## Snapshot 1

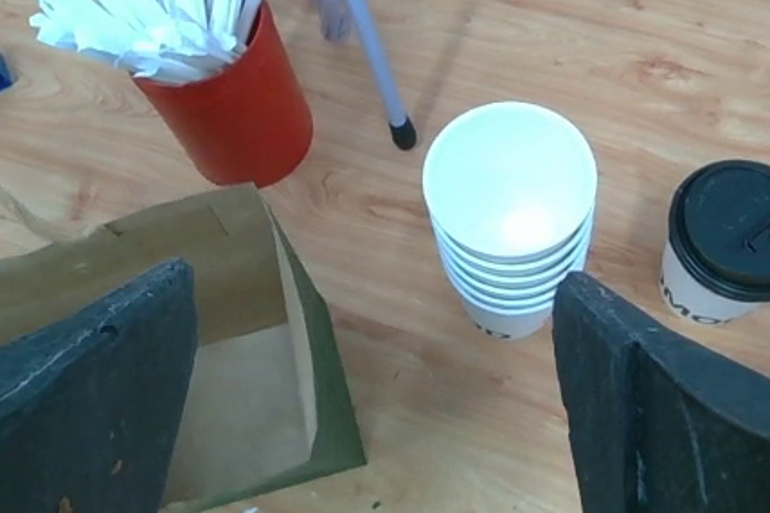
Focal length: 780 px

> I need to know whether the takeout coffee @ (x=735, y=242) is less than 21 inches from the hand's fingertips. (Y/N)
Y
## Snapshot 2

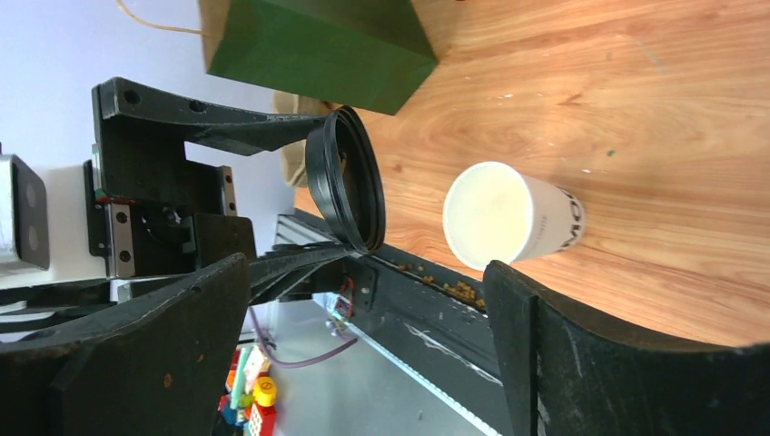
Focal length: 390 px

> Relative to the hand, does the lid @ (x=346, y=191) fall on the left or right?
It's left for the lid @ (x=346, y=191).
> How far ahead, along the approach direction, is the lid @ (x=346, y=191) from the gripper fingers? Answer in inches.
About 2.6 inches, forward only.
